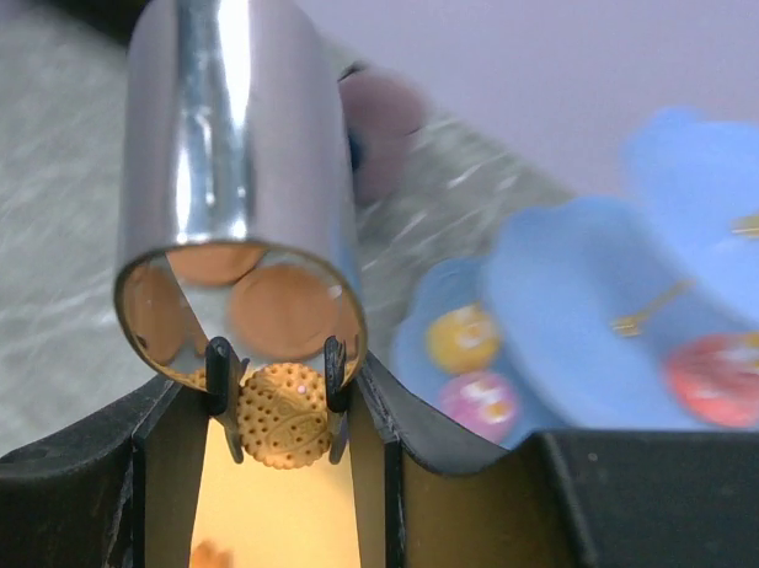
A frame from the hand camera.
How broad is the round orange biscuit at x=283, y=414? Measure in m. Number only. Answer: 0.022
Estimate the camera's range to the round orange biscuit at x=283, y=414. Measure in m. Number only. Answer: 0.128
